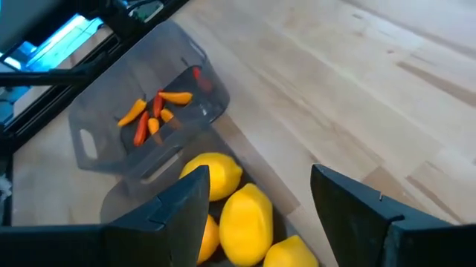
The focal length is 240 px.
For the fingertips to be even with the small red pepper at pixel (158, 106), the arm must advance 264 millimetres.
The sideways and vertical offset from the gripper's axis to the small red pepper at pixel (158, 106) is 140 millimetres left and 34 millimetres down.
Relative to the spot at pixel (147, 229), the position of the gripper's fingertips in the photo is higher.
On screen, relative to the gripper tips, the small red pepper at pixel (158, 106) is higher.
